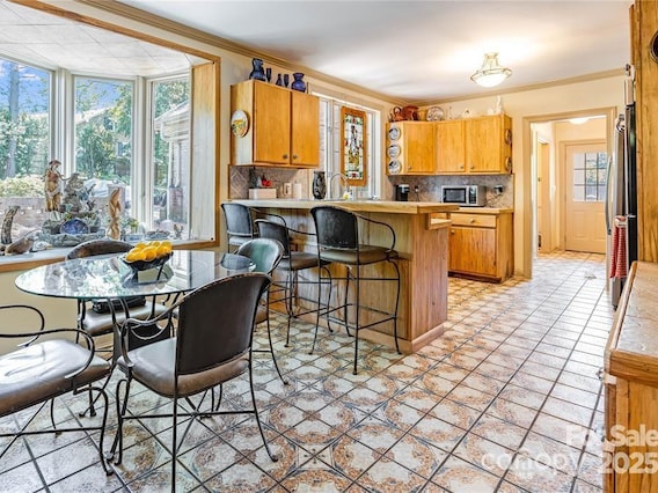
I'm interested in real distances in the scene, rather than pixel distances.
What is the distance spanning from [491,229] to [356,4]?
3.38 metres

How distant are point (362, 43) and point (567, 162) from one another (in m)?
6.12

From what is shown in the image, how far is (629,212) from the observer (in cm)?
228

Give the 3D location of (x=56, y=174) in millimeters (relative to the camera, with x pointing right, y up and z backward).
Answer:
(-2212, 587, -3284)

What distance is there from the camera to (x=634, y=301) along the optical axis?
3.82ft

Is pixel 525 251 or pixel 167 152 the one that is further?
pixel 525 251

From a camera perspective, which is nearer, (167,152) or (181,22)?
(181,22)

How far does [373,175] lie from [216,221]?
9.95 feet

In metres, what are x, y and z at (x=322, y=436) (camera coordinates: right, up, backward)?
(-0.03, -0.91, -1.97)

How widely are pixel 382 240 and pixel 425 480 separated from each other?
1853mm

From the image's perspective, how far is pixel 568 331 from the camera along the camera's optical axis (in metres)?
3.55

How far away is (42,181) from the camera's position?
3.28 meters

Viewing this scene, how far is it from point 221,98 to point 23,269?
2202mm

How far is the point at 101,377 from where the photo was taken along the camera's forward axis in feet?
5.50

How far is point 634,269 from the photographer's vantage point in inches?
63.7

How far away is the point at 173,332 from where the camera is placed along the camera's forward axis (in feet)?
8.48

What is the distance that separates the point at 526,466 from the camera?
5.85 ft

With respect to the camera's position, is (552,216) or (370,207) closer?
(370,207)

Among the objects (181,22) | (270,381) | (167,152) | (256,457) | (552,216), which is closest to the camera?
(256,457)

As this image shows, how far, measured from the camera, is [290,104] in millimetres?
4168

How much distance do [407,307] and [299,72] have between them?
10.0ft

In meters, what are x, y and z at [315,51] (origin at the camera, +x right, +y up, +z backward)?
(-0.14, 1.99, -4.21)

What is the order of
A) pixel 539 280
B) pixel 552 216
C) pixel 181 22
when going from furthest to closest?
pixel 552 216 > pixel 539 280 > pixel 181 22
